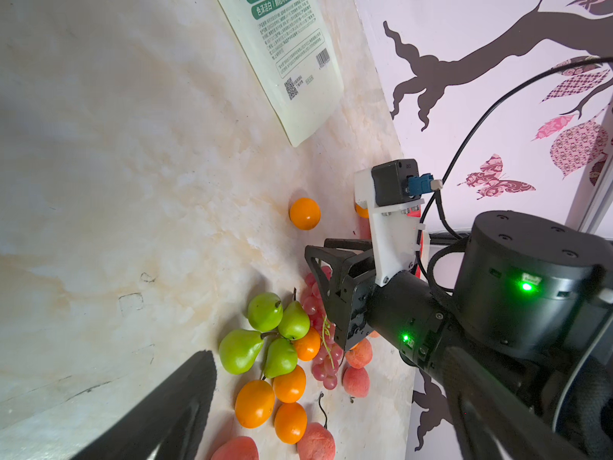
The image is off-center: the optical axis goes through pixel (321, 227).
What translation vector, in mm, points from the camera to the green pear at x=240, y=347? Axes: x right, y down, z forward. -66, 92, 197
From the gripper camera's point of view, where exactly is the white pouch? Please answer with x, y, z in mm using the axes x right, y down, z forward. -44, -172, 249
